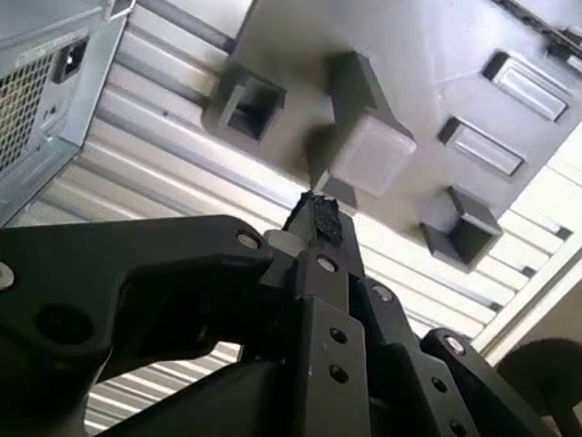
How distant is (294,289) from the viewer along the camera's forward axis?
0.111 metres

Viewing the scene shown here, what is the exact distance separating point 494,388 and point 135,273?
72 mm

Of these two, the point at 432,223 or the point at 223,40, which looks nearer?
the point at 223,40

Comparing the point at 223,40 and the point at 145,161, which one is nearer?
the point at 223,40

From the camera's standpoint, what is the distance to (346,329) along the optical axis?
0.094 meters

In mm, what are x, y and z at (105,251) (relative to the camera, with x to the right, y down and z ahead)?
(-30, 5, 85)

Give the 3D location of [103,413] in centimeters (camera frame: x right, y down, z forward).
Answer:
(-17.2, 17.9, 47.6)

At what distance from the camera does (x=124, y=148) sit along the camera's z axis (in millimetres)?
363

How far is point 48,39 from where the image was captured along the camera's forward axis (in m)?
0.211

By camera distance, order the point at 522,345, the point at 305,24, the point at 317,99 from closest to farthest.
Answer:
the point at 305,24 → the point at 317,99 → the point at 522,345

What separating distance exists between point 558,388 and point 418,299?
4.725ft

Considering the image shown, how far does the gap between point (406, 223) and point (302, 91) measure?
0.121m

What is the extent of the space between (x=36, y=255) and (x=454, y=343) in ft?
0.278

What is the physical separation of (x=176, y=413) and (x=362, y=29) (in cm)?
29.0

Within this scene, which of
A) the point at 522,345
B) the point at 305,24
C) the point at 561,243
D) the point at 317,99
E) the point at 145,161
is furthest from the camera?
the point at 522,345

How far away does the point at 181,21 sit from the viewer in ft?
1.066

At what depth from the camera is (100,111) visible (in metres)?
0.351

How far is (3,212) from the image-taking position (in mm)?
266

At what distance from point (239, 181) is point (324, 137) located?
0.069 meters

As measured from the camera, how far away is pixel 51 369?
0.208 ft

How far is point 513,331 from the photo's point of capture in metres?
0.435

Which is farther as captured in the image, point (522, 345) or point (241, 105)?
point (522, 345)

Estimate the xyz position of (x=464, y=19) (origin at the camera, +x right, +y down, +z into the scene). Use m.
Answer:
(0.102, -0.117, 0.312)
